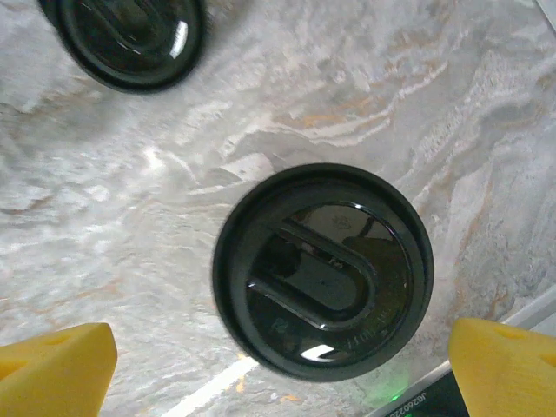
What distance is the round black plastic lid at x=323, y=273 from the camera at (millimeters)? 122 millimeters
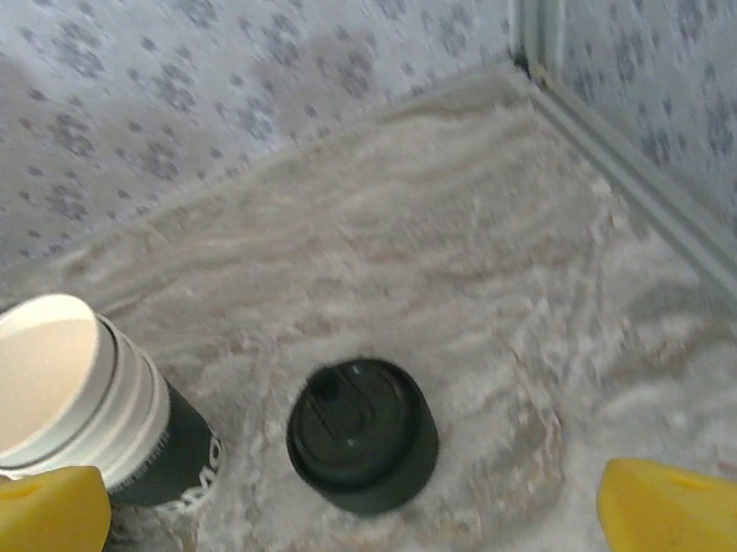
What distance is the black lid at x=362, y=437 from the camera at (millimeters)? 284 millimeters
